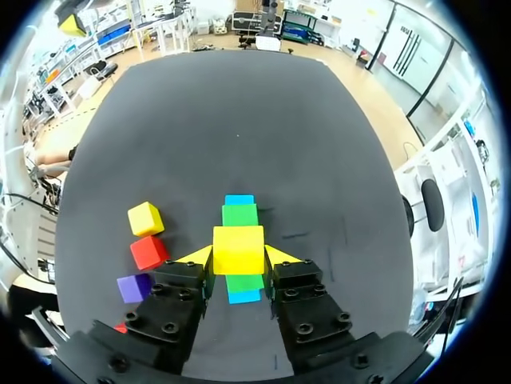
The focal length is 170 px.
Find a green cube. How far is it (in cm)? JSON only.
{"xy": [235, 215], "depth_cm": 14.0}
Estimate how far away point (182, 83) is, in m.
0.30
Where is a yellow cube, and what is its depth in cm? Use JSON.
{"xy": [238, 246], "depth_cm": 9.6}
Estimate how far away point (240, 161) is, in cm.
23.0
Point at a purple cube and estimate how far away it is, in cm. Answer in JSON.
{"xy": [133, 287], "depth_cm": 12.5}
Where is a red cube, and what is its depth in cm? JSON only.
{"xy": [149, 252], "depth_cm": 14.5}
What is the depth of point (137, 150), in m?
0.23
